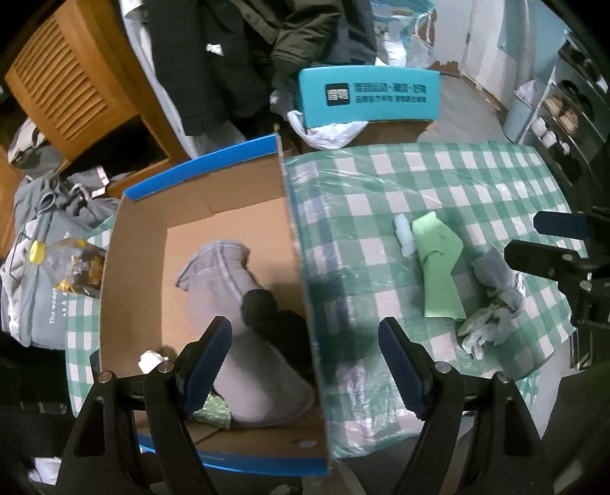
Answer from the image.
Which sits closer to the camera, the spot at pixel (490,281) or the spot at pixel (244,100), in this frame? the spot at pixel (490,281)
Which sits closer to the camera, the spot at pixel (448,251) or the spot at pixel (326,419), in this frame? the spot at pixel (326,419)
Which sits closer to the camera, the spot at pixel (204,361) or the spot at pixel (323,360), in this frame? the spot at pixel (204,361)
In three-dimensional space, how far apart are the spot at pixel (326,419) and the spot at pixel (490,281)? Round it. 26 centimeters
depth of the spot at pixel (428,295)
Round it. 25 centimeters
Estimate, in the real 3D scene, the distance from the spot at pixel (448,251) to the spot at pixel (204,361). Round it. 31 centimeters
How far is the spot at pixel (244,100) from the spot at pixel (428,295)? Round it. 52 centimeters
